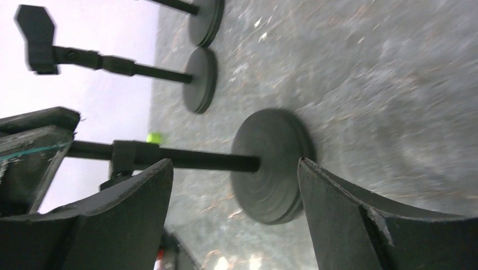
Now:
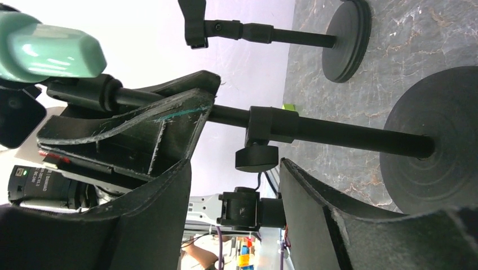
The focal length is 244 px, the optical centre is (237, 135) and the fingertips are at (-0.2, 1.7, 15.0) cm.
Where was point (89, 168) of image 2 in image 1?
out of view
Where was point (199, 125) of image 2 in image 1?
[55, 162]
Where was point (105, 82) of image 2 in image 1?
out of view
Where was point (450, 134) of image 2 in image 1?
[267, 154]
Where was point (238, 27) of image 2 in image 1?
[97, 58]
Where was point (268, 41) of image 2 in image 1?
[130, 74]
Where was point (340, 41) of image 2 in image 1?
[195, 79]
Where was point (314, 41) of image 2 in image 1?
[174, 77]
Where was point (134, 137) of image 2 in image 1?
out of view
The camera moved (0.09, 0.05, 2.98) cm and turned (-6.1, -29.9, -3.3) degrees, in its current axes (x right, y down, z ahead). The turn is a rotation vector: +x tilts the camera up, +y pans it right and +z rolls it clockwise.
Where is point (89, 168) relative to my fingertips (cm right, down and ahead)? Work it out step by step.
In image 1: out of view, so can't triangulate
Depth ≈ 18.0 cm
Right of the camera = (x − centre x) × depth / focal length = (89 − 237) × 18.0 / 244 = -10.9 cm
Down from the camera = (y − centre y) × depth / focal length = (168 − 135) × 18.0 / 244 = 2.4 cm
From the fingertips = (right, down, depth) − fingertips = (-10.9, 2.4, 18.0) − (-0.2, 1.7, 15.0) = (-10.7, 0.7, 3.0) cm
Would closing now pinch that exact spot? no
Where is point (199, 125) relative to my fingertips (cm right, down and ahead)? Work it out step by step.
In image 1: (55, 162)
Lens distortion: small
Without the rotation = (55, 162) rotated by (6.1, 29.9, 3.3) degrees = (208, 128)
Disparity in x = 208 − 199 = 9 px, too small to triangulate
Depth ≈ 15.3 cm
Right of the camera = (x − centre x) × depth / focal length = (199 − 237) × 15.3 / 244 = -2.4 cm
Down from the camera = (y − centre y) × depth / focal length = (125 − 135) × 15.3 / 244 = -0.6 cm
From the fingertips = (right, down, depth) − fingertips = (-2.4, -0.6, 15.3) − (-0.2, 1.7, 15.0) = (-2.2, -2.3, 0.3) cm
Would closing now pinch that exact spot? no
